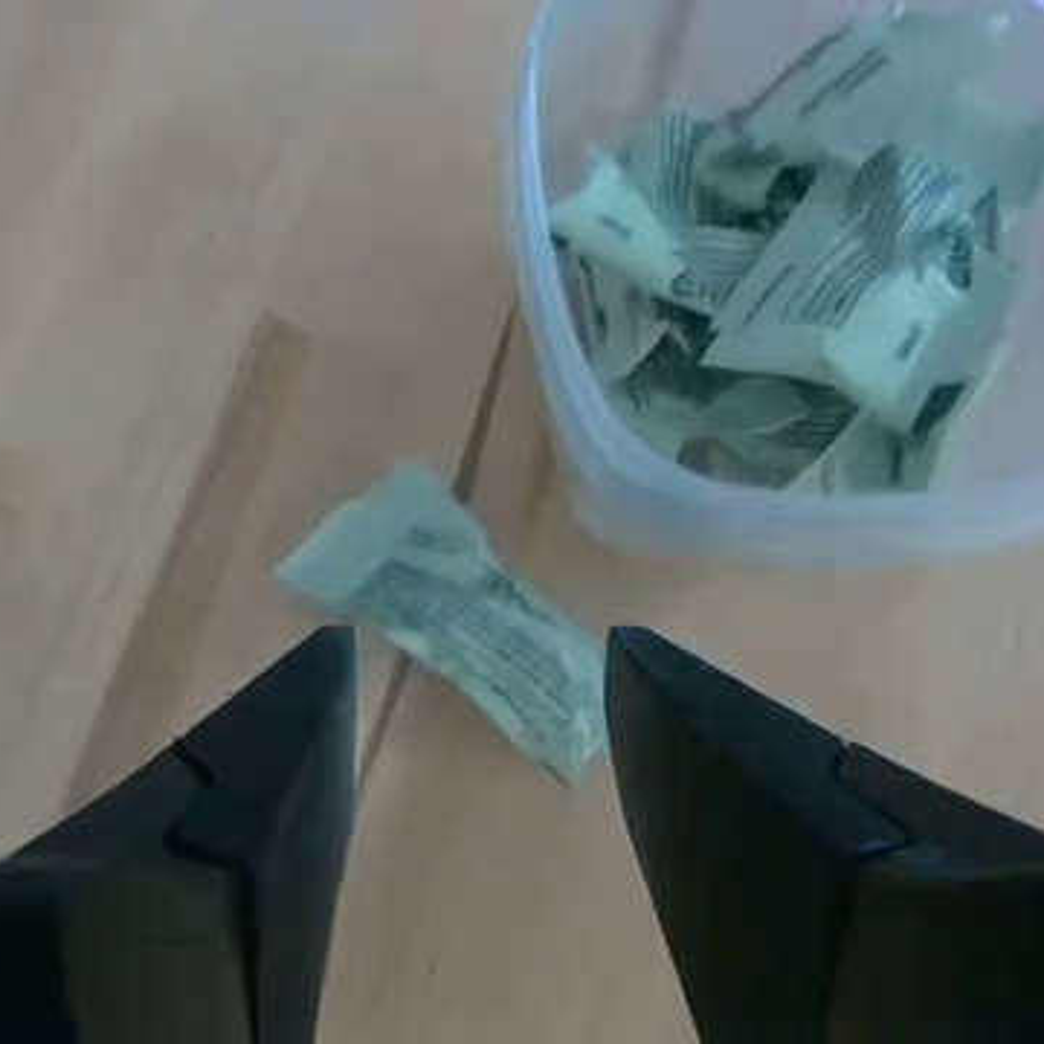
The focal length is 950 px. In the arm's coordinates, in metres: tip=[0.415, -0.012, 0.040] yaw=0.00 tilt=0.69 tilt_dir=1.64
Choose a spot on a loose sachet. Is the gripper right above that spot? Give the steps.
Loose sachet: pixel (448, 613)
Spot straight below the gripper: (490, 719)
Gap right in the picture ≈ -0.007 m
Gap up in the picture ≈ 0.016 m
Picture right, in the arm's axes = (cos(yaw), sin(yaw)) = (cos(0.00), sin(0.00)) = (1.000, 0.000)
Picture up, in the arm's axes = (-sin(yaw), cos(yaw)) = (0.000, 1.000)
Move = gap right × picture right + gap up × picture up = -0.007 × (1.000, 0.000) + 0.016 × (0.000, 1.000) = (-0.007, 0.016) m
New position = tip + move = (0.415, -0.012) + (-0.007, 0.016) = (0.408, 0.004) m
Length of the move = √((-0.007)² + 0.016²) = 0.017 m
Lined up (within 0.02 m)? 0.017 < 0.02, so yes
